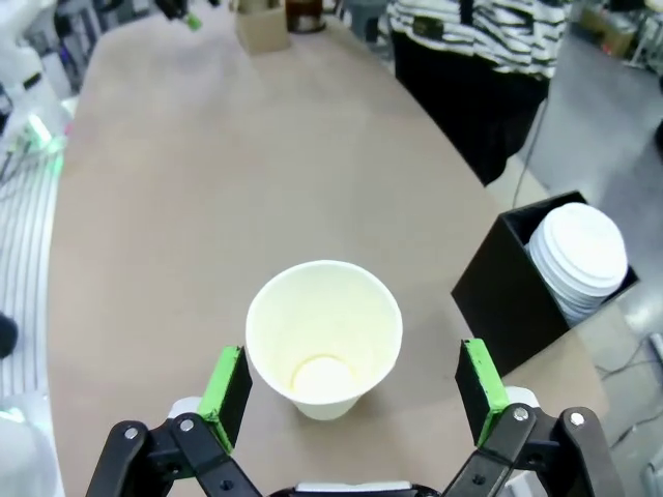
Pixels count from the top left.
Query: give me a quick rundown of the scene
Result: An open gripper with green-edged fingers is over a tan tabletop, with an empty white cup between the fingers. To the right is a black box holding a stack of white lids or cups, and someone in a black and white striped top stands by the table. There's a small cardboard-colored box and a dark brown container at the far end, with robot hardware along the left.
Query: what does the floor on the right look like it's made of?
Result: Smooth concrete, or something similar
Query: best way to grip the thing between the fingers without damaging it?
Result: Gently by the sides, light squeeze
Query: What's the distance from my viewpoint to the tall white cup at (x=323, y=335) (centimetres)? Format: JSON
Result: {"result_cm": 31.4}
